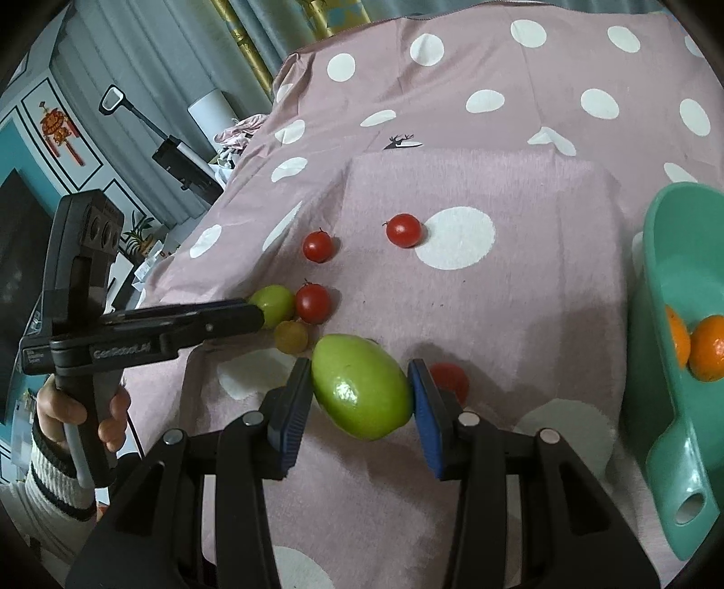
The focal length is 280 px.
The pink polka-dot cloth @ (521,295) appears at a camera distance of 16 centimetres.
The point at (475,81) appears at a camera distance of 34 centimetres.
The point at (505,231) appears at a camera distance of 19 centimetres.
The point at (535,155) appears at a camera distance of 19 centimetres.
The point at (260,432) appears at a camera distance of 7 centimetres.
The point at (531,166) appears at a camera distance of 20 centimetres.
